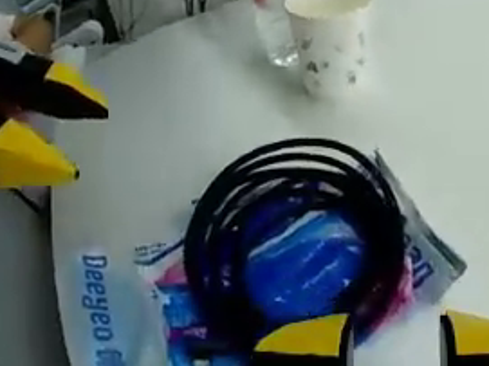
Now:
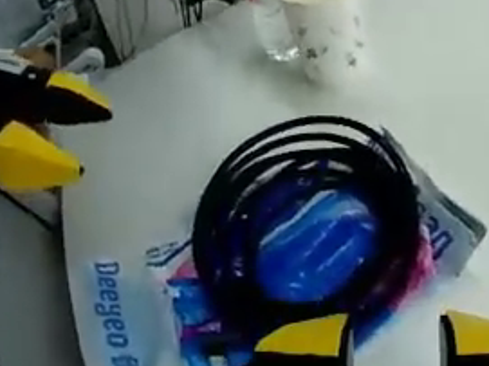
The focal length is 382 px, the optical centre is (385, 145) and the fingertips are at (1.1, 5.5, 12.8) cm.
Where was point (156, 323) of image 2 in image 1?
[141, 319]
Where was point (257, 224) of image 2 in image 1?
[247, 236]
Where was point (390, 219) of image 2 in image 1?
[376, 245]
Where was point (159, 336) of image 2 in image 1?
[144, 331]
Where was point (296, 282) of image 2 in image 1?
[282, 297]
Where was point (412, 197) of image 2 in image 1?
[399, 227]
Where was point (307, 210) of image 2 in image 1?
[297, 227]
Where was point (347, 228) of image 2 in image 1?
[333, 250]
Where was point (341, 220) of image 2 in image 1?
[329, 242]
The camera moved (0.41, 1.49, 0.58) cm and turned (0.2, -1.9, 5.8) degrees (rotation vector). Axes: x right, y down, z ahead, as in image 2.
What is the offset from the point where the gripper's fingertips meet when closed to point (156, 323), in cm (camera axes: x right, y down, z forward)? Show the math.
In image 1: (141, 319)
Lens distortion: too large to triangulate
Depth by eye: about 15.6 cm
Right of the camera: about -11.9 cm
Down from the camera: about 9.3 cm
Offset = (right, down, depth) - fingertips = (-11.9, 9.3, 15.6) - (1.1, 5.5, 12.8) = (-13.0, 3.8, 2.8) cm
If I closed now, would that point be between the fingertips? no
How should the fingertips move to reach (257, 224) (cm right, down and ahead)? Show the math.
In image 1: (247, 236)
Lens distortion: too large to triangulate
Depth by eye: about 17.5 cm
Right of the camera: about -6.2 cm
Down from the camera: about 3.8 cm
Offset = (right, down, depth) - fingertips = (-6.2, 3.8, 17.5) - (1.1, 5.5, 12.8) = (-7.3, -1.7, 4.7) cm
If I closed now, would that point be between the fingertips? no
